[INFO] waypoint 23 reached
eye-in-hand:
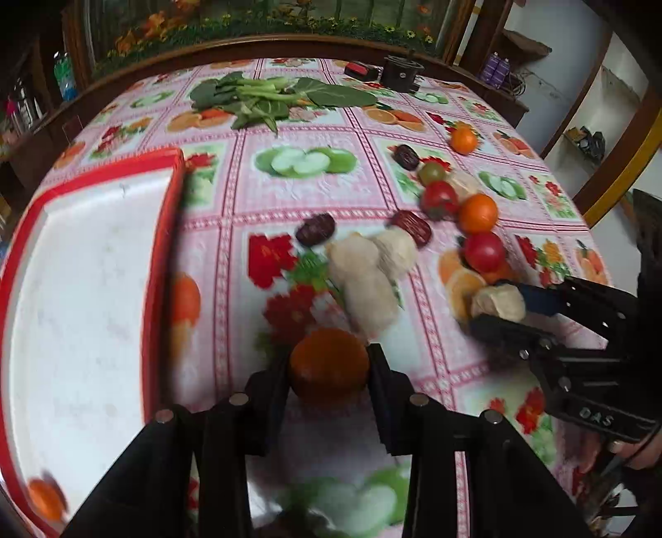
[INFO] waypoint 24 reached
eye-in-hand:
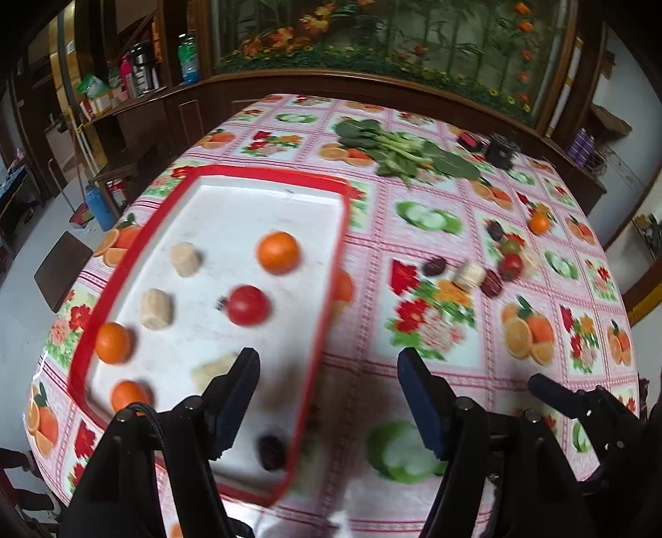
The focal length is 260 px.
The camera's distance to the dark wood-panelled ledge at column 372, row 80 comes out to 85.4 centimeters.
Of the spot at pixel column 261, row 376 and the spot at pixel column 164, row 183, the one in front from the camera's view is the spot at pixel column 261, row 376.
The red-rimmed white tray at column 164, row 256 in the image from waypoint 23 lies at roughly 12.2 centimeters from the camera.
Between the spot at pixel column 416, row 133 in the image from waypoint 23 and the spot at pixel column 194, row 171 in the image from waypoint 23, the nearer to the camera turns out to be the spot at pixel column 194, row 171 in the image from waypoint 23.
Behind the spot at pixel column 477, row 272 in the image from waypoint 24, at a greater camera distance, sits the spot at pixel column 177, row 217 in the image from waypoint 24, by 5.0 centimeters.
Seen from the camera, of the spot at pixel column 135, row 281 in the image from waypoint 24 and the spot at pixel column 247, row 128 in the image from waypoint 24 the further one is the spot at pixel column 247, row 128 in the image from waypoint 24.
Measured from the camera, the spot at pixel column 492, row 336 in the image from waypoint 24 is 20.0 centimeters away.
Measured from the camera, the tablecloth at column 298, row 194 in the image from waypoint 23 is 17.7 centimeters away.
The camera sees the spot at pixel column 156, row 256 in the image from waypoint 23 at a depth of 10.9 centimeters.
